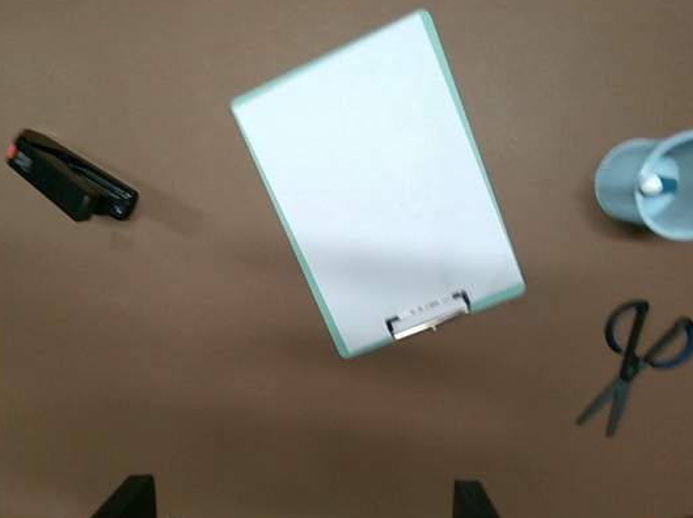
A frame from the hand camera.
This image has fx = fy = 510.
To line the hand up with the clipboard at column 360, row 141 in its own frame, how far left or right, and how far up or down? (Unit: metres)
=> 0.034 to the right; 0.189 up
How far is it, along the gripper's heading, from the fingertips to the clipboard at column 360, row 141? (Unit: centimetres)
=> 39.2
